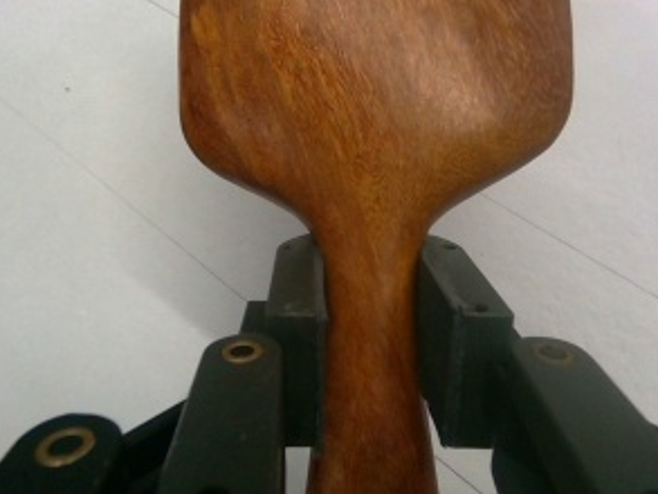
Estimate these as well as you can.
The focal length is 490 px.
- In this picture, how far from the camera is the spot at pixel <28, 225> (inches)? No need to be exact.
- 8 in
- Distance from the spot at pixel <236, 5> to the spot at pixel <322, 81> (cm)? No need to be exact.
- 2 cm
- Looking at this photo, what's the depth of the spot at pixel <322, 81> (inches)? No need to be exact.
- 3 in
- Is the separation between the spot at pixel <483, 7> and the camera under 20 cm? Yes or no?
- yes
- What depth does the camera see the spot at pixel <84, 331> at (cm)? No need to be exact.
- 19 cm
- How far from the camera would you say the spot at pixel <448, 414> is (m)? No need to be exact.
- 0.08 m
